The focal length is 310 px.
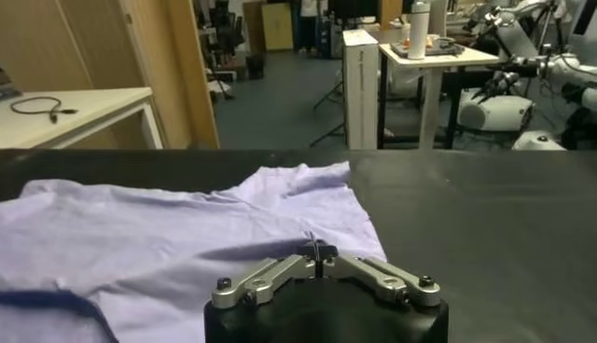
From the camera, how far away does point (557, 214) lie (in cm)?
35.6

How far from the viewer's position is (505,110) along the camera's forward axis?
7.597ft

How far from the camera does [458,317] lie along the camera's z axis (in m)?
0.257

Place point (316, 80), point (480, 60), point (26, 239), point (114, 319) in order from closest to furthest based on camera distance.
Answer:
point (114, 319) < point (26, 239) < point (480, 60) < point (316, 80)

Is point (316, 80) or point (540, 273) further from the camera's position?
point (316, 80)

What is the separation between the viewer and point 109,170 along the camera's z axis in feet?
1.820

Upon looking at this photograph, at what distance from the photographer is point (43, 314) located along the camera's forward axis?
0.919 feet

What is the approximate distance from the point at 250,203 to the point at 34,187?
0.345 metres

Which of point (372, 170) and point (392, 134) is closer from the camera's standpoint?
point (372, 170)

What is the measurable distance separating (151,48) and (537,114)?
3.098 metres

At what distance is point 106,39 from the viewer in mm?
1822

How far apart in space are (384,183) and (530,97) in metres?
3.290

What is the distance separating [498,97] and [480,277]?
8.662 feet

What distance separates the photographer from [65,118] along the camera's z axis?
2.944 feet

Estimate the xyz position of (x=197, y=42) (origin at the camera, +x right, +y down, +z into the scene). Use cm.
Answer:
(-65.2, -84.8, 193.2)

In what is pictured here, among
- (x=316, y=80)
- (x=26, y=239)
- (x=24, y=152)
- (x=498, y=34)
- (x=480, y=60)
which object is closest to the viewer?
(x=26, y=239)

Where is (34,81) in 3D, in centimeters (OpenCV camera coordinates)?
(-179.6, -64.4, 206.1)

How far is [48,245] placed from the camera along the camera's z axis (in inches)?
14.31

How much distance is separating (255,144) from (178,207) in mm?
2242

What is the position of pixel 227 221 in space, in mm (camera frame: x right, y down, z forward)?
(-92, 56, 387)

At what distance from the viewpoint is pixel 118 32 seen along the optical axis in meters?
1.761

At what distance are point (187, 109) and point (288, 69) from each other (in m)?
3.369
